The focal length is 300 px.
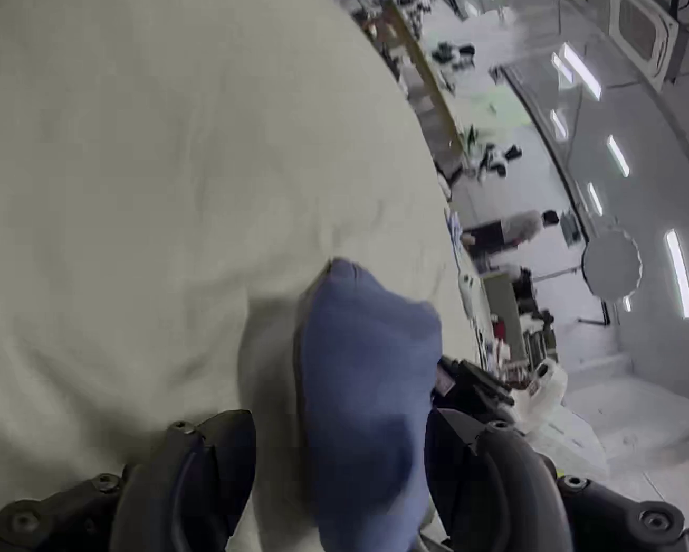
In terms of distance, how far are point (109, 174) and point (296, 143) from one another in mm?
145

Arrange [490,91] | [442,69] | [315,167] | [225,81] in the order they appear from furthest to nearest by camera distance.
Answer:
[490,91], [442,69], [315,167], [225,81]

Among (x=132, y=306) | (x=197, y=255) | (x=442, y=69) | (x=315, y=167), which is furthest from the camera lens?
(x=442, y=69)

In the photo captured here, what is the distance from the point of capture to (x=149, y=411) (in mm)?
78

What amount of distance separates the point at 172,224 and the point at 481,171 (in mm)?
4247

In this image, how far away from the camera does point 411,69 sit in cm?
365.0

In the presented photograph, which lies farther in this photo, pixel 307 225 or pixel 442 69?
pixel 442 69

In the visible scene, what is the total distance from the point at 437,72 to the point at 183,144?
4.636m

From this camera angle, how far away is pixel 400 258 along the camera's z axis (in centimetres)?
34.9

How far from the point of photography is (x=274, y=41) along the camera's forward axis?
0.223m

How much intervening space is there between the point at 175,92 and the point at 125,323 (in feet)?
0.368

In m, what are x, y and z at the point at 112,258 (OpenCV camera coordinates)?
(-0.076, -0.006, 0.080)

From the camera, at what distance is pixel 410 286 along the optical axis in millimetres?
355

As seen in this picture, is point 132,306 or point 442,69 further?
point 442,69

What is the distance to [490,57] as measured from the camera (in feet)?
16.183

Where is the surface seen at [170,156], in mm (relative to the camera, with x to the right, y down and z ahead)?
(-74, -51, 108)

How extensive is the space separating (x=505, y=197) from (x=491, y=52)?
3.577 meters

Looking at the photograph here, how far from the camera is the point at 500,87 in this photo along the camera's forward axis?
4.321 metres

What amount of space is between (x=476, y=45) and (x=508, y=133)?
2.566 meters

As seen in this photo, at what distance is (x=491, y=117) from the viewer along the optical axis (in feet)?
14.116

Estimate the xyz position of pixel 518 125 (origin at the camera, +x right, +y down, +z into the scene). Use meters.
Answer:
(2.883, -2.478, 4.037)

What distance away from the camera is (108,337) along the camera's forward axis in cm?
7.3
